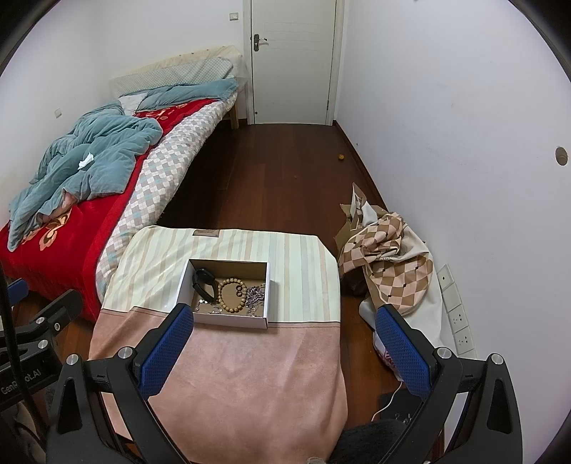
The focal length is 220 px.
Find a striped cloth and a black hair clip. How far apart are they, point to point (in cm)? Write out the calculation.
Striped cloth: at (304, 293), depth ≈ 47.1 cm
Black hair clip: at (203, 277), depth ≈ 46.1 cm
Difference in the image plane ≈ 22.6 cm
Depth difference = 47.1 - 46.1 = 1.0 cm
Total distance = √(difference in the image plane² + depth difference²) = √(22.6² + 1.0²) = 22.6 cm
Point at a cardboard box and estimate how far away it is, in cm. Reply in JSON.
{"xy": [254, 273], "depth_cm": 46.9}
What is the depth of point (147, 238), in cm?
55.1
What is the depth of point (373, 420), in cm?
57.8
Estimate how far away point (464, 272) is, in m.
0.57
